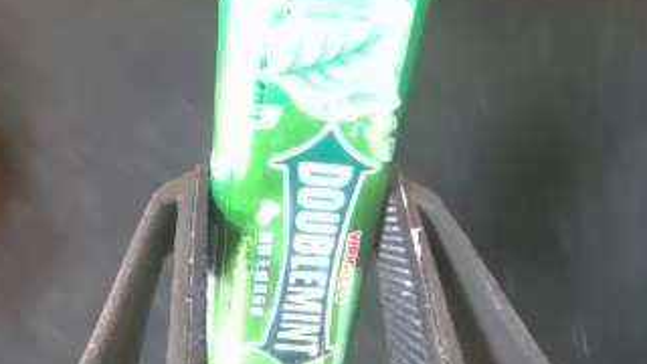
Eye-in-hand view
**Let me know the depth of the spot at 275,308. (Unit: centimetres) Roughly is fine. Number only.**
12

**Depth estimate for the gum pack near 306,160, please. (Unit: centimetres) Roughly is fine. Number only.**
11

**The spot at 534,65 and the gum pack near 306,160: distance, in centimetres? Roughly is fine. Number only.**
12

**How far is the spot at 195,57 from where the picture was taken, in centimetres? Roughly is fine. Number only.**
22

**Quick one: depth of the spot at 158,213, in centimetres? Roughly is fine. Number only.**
11

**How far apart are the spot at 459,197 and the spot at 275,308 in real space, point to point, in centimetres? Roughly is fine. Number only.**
11

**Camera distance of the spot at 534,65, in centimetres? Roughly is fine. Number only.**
21

